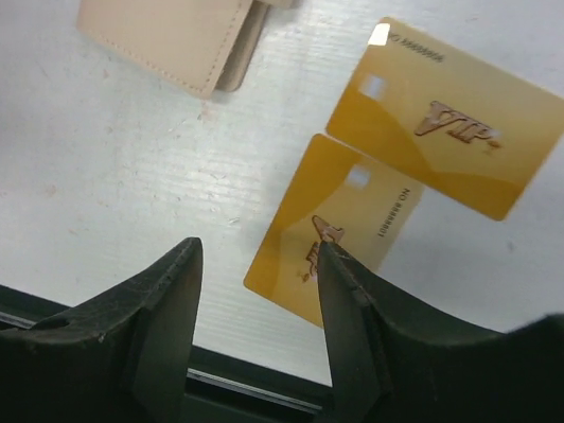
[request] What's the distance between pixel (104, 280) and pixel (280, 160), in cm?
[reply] 12.1 cm
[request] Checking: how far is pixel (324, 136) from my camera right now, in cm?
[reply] 18.4 cm
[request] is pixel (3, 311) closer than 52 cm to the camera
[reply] yes
